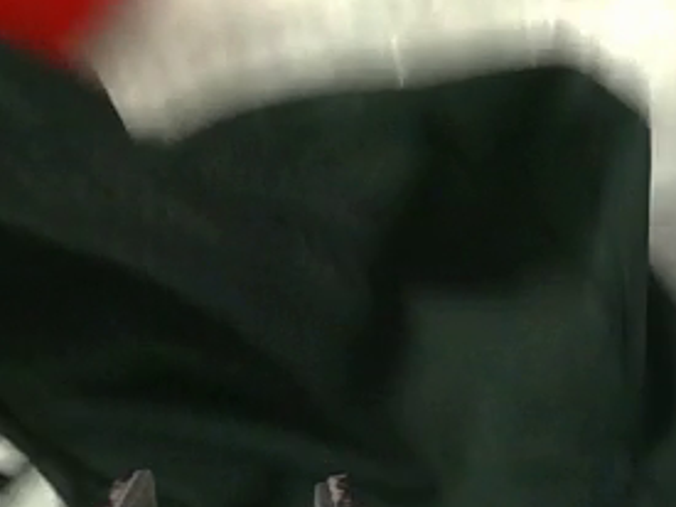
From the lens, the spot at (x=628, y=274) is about 22 cm away.
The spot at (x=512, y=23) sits 34 cm from the camera.
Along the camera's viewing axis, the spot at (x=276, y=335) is 23 cm out.
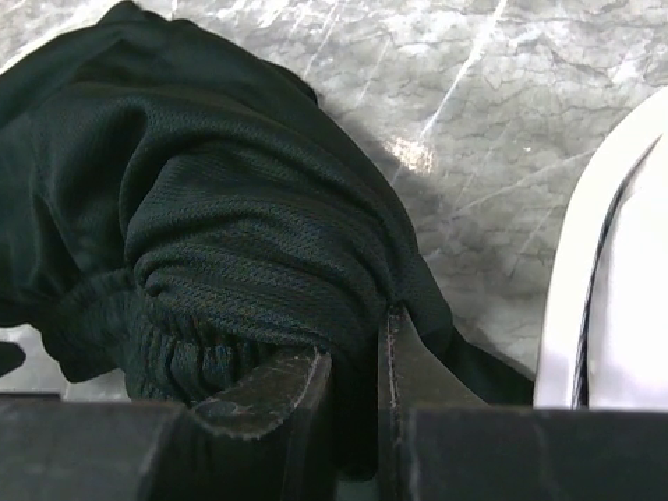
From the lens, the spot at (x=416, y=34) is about 28 cm away.
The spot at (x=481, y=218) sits 27 cm from the camera.
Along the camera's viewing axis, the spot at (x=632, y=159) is 17 cm out.
